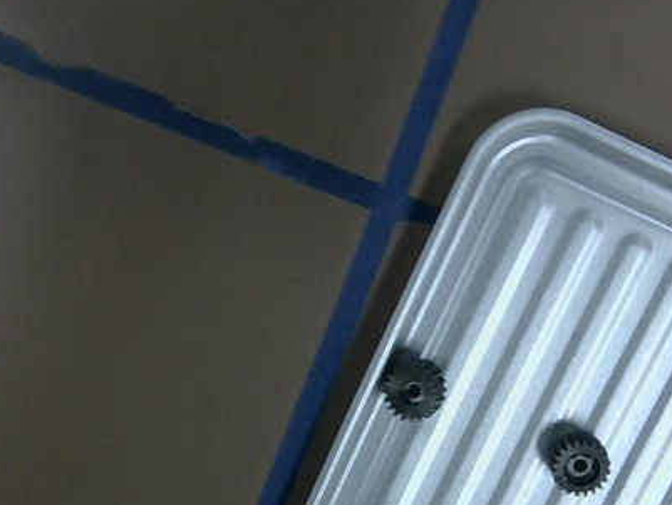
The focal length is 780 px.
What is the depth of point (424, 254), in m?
0.272
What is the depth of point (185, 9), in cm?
26.6
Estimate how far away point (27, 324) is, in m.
0.284
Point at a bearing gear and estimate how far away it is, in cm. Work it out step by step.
Position in the image: (411, 385)
Opposite edges: (383, 372), (442, 402)
Span in pixels = sqrt((442 - 383)^2 + (402 - 372)^2) = 66 px
Real span: about 2.4 cm
Distance = focal length * real span / span in pixels = 780 * 2.4 / 66 = 28.4 cm
